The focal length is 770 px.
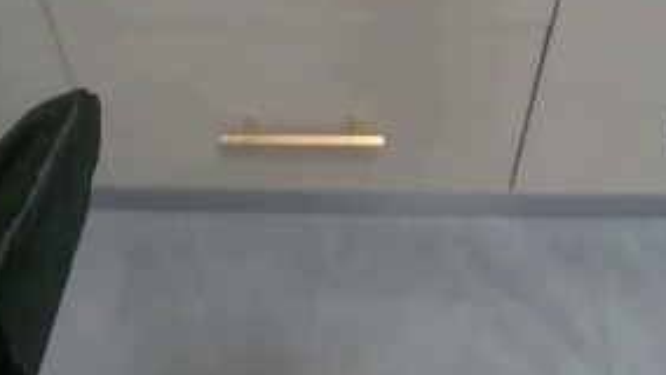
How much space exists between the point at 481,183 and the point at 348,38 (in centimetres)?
27.6

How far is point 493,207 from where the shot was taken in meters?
0.922

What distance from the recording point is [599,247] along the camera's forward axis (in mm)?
897

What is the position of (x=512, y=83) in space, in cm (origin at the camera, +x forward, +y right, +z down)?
(73.1, 17.3, -10.2)

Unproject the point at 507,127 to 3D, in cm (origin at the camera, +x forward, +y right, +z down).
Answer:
(78.6, 18.1, -6.3)

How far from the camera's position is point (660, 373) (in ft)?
2.672

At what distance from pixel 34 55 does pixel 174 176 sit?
225mm

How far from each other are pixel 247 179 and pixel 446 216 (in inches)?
9.66

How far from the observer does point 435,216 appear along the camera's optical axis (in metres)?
0.933

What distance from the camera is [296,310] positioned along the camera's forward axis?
2.853 ft

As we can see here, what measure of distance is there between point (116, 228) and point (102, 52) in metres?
0.288

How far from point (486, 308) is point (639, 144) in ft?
0.798

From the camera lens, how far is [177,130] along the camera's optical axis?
813 millimetres

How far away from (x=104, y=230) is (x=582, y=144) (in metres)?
0.568

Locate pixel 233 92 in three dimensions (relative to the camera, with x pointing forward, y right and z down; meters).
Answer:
(0.756, -0.099, -0.096)

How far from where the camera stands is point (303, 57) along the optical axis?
2.327 ft

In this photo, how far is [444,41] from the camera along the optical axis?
685 millimetres

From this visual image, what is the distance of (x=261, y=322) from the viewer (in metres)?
0.862
